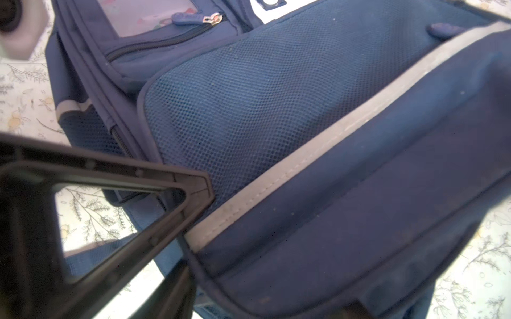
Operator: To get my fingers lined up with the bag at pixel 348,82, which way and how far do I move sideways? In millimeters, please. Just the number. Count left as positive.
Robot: -61
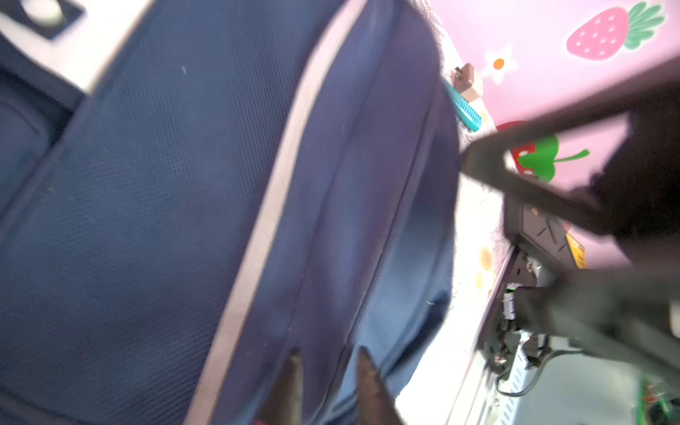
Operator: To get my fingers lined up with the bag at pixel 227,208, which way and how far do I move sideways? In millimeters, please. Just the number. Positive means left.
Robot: 48
